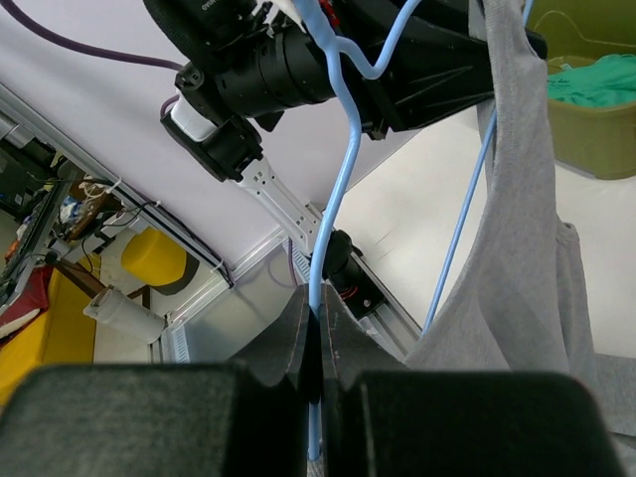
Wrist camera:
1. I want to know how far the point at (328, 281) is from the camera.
approx. 0.801 m
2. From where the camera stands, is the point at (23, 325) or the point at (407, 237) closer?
the point at (407, 237)
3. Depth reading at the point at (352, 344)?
approx. 0.087 m
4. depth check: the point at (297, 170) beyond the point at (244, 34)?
yep
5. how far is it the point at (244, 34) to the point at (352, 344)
approx. 0.246 m
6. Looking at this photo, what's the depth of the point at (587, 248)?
approx. 0.597 m
